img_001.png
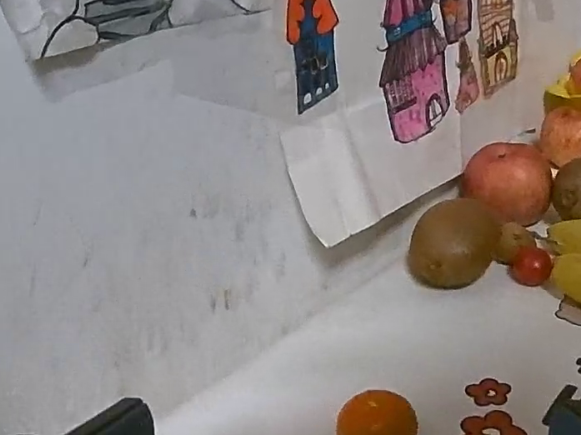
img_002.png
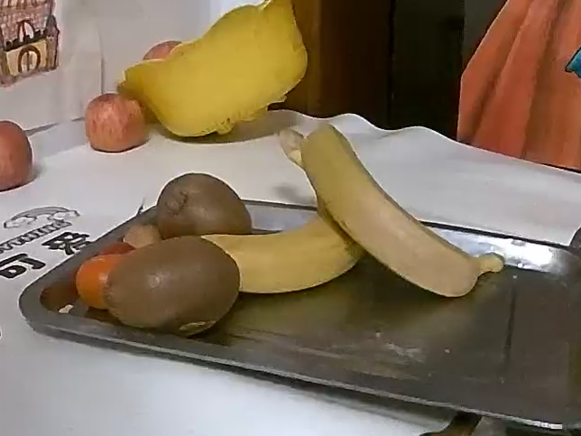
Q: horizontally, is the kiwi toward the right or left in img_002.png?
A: left
